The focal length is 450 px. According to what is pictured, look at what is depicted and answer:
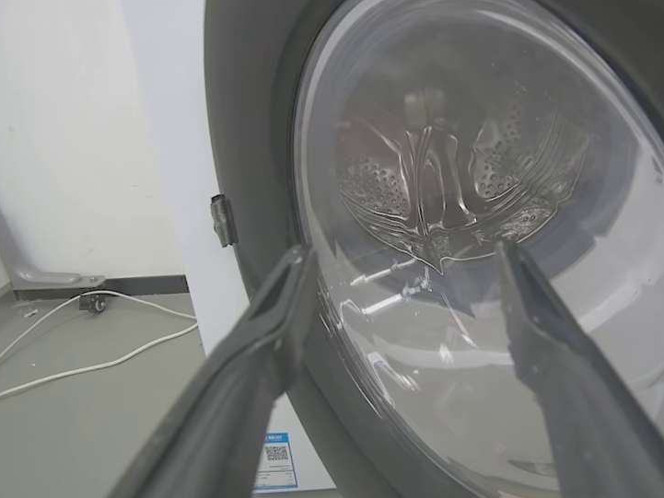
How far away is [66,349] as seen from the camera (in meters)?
1.095

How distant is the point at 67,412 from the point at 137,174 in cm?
50.2

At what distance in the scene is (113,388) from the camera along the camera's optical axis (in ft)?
3.163

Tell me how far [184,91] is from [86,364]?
0.821m

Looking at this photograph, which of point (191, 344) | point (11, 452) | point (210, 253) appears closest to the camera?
point (210, 253)

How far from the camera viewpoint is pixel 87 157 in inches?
42.92

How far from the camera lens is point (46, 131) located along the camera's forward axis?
3.508 ft

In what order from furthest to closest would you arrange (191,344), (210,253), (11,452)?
(191,344)
(11,452)
(210,253)

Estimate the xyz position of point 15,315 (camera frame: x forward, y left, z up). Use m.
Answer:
(1.240, 0.765, -0.161)

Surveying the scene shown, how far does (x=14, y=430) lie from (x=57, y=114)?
625mm

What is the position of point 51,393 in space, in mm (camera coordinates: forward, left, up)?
(973, 534, -278)

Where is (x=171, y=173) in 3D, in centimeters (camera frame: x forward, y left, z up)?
(45.7, 14.9, 7.2)

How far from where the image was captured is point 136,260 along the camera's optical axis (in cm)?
120.9

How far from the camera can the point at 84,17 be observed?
0.945 metres

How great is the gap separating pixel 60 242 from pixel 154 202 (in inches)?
10.76

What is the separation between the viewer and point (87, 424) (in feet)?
2.908

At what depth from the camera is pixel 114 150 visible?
1.075 metres

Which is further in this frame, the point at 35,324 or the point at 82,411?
the point at 35,324

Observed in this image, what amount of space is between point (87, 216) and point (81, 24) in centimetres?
42.9

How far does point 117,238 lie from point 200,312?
75.6 centimetres

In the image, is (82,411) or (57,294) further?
(57,294)

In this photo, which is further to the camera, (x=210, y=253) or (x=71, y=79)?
(x=71, y=79)

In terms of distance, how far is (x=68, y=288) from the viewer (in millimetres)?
1225
